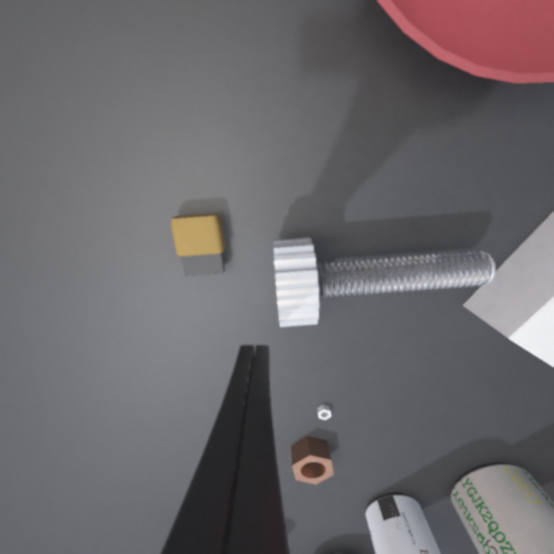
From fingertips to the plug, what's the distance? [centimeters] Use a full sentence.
Distance from the claw tips to the plug is estimated at 6.9 centimetres.
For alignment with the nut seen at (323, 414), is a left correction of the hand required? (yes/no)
No.
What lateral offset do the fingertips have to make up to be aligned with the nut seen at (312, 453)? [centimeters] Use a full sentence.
With respect to the gripper tips, the lateral displacement of the nut seen at (312, 453) is 3.8 centimetres right.
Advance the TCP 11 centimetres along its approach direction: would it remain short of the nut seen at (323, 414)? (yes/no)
No.
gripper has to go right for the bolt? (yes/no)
Yes.
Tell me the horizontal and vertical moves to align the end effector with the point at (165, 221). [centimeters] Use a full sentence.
Aligning the claw with the point at (165, 221) in the tool frame takes 5.6 centimetres left and 4.9 centimetres up.
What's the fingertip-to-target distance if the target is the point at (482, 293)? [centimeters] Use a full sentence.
The point at (482, 293) is located 15.3 centimetres from the end effector's fingertips.
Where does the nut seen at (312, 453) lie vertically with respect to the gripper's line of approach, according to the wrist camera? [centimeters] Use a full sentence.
According to the wrist camera, the nut seen at (312, 453) sits relative to the claw's center line at 13.4 centimetres down.
